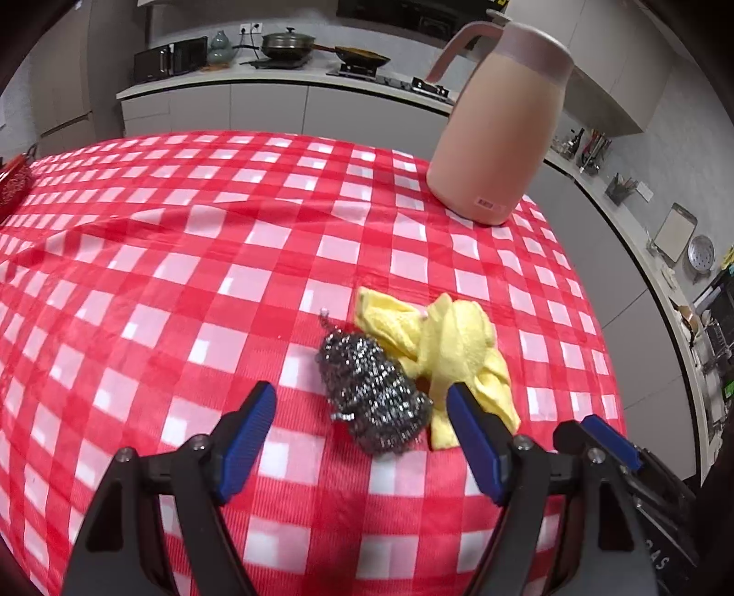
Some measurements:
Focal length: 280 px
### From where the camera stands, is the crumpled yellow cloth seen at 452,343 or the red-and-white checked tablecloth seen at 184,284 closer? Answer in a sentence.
Of the crumpled yellow cloth seen at 452,343 and the red-and-white checked tablecloth seen at 184,284, the camera is closer to the crumpled yellow cloth.

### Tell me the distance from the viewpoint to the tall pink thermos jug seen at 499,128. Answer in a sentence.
From the lens, the tall pink thermos jug seen at 499,128 is about 216 mm away.

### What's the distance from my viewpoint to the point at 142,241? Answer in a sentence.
The picture puts the point at 142,241 at a depth of 198 mm.

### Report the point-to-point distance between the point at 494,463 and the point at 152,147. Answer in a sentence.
The point at 152,147 lies at a distance from the point at 494,463 of about 546 mm.

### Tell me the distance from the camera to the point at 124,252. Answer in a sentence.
The camera sees the point at 124,252 at a depth of 187 mm.

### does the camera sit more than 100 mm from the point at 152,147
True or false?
True.

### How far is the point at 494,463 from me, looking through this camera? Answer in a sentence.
The distance from the camera to the point at 494,463 is 68 mm.

